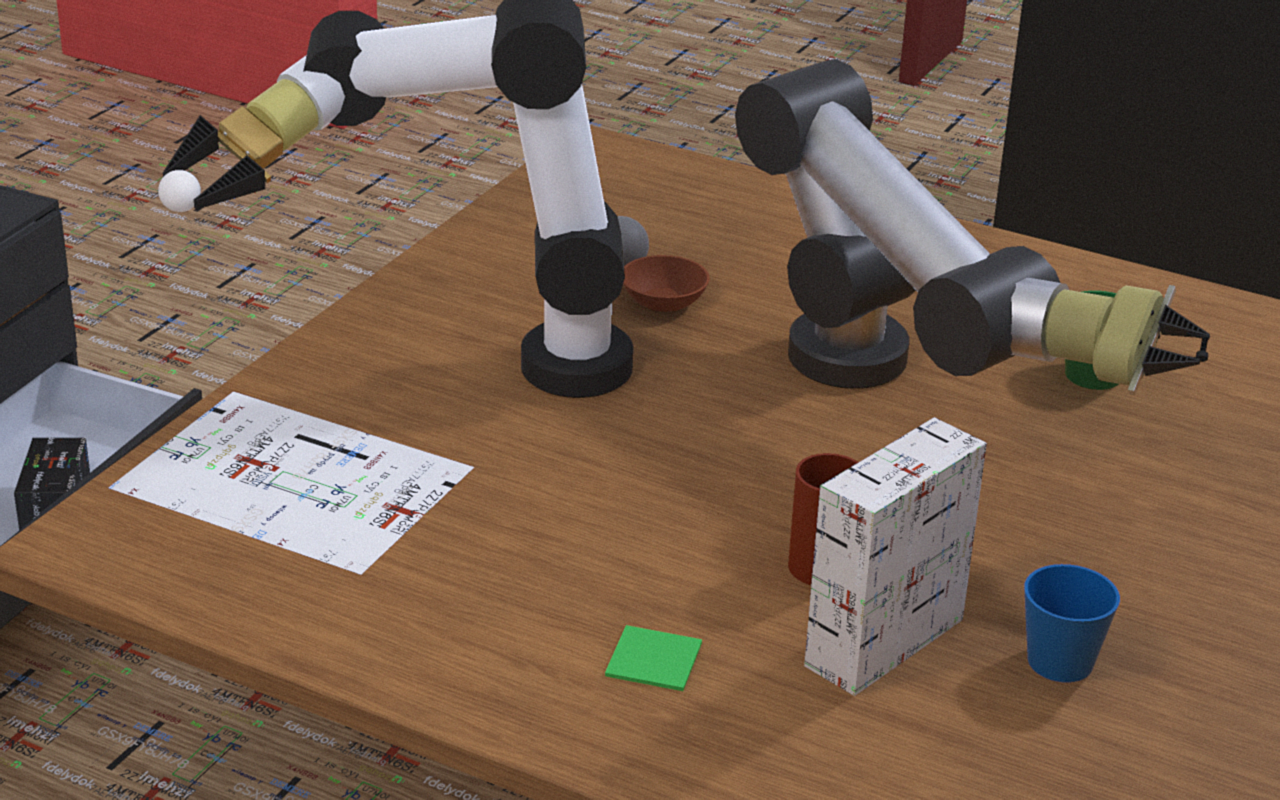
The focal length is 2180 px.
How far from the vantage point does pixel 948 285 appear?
82.44 inches

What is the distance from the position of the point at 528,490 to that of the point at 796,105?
495 mm

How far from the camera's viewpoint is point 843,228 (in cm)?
232.9

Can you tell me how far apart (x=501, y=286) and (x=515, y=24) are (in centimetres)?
47.8

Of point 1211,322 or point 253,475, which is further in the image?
point 1211,322

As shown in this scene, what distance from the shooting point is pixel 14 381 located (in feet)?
9.298

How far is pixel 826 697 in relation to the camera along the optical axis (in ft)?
6.332

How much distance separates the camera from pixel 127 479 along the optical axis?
2.185m

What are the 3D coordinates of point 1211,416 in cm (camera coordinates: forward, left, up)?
(235.3, -61.6, -1.8)

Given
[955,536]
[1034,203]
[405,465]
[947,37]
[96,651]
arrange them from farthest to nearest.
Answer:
[947,37] → [1034,203] → [96,651] → [405,465] → [955,536]

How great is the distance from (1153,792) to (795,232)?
103.5cm

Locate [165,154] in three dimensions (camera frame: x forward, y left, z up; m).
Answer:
(4.219, 0.916, 0.474)

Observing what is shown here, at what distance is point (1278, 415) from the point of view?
235.9 centimetres

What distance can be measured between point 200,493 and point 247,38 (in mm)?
2349

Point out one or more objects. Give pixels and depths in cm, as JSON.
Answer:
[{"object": "bowl", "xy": [665, 282], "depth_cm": 255.3}, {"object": "box", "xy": [893, 554], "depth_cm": 188.2}]

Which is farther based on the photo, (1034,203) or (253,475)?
(1034,203)

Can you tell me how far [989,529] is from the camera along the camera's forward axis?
2.159 meters

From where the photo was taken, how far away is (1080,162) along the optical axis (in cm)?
364.9
